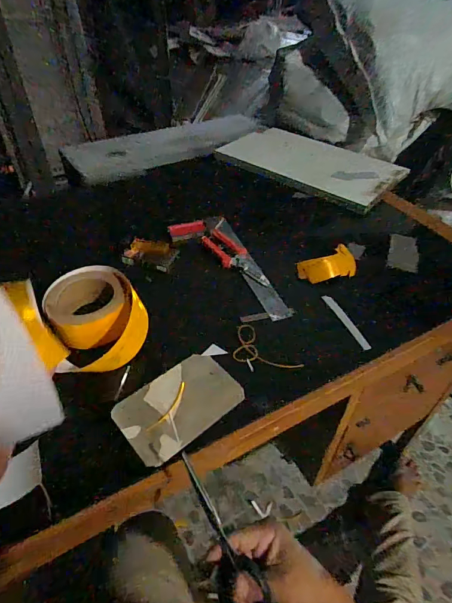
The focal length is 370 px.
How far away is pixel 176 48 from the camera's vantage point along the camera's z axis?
114.2 cm

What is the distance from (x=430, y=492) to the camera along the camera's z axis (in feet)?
3.723

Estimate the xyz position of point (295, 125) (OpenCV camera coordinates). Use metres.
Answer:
(0.220, -0.554, 1.168)

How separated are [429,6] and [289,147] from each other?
451mm

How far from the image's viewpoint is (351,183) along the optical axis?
3.061 ft

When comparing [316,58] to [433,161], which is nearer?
[316,58]

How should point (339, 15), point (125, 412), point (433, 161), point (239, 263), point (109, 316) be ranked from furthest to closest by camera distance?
1. point (433, 161)
2. point (339, 15)
3. point (239, 263)
4. point (109, 316)
5. point (125, 412)

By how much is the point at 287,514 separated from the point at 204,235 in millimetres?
876

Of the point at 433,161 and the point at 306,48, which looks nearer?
the point at 306,48

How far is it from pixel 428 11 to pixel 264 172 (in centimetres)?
53.9

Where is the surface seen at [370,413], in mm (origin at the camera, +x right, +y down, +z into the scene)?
(455, 351, 1170)

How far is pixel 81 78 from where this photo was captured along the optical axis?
105.2cm

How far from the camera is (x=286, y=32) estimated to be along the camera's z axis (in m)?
1.081

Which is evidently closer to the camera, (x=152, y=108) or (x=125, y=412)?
(x=125, y=412)

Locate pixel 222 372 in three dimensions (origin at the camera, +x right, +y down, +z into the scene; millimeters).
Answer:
(-5, 100, 530)

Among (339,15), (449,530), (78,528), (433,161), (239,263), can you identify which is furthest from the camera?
(433,161)

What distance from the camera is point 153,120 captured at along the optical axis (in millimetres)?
1222

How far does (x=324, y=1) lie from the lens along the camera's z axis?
98.7cm

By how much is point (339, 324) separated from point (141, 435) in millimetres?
353

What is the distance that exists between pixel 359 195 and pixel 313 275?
36.3 centimetres

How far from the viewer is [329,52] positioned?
40.23 inches

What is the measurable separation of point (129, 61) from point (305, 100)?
0.540m

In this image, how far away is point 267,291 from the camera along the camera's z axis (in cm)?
64.2
